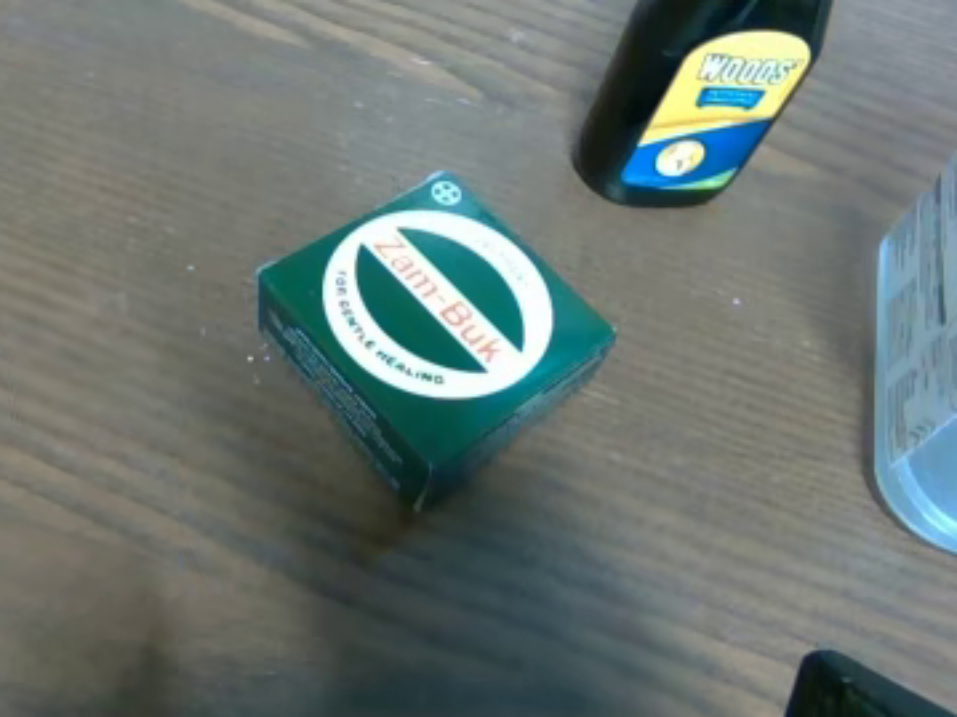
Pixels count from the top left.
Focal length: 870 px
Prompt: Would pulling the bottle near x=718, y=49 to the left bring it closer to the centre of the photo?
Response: yes

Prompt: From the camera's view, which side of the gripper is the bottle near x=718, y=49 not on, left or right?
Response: left

